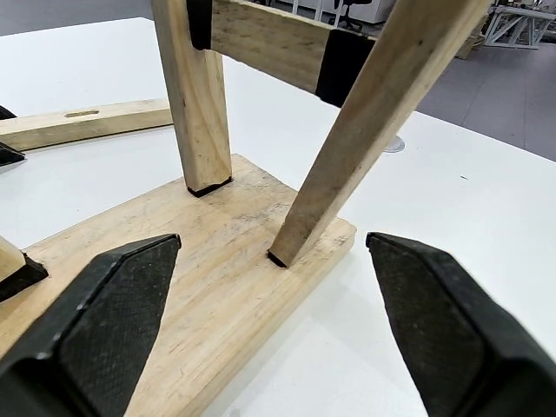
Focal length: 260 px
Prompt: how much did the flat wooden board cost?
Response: Can't tell from the photo.

Prompt: Could you tell me how far apart pixel (171,82) and the standing legs at (201,104) really are?
Response: 0.8 inches

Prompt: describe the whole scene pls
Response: Two dark gripper fingers reach in from the bottom of the frame toward a light wooden assembly on a white tabletop. Two wooden legs joined by a crossbar rise from a flat board, with black material at the joints, and another wooden piece lies off to the left. Behind the table there's a grey floor with some equipment in the background.

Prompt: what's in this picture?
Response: A wooden structure with black-wrapped joints sits on a white table, with two dark gripper fingers in the foreground.

Prompt: Pixel (135,331) is less than 5 inches from camera, true?
Response: yes

Prompt: Camera distance of the standing legs at (201,104)?
Response: 6.9 inches

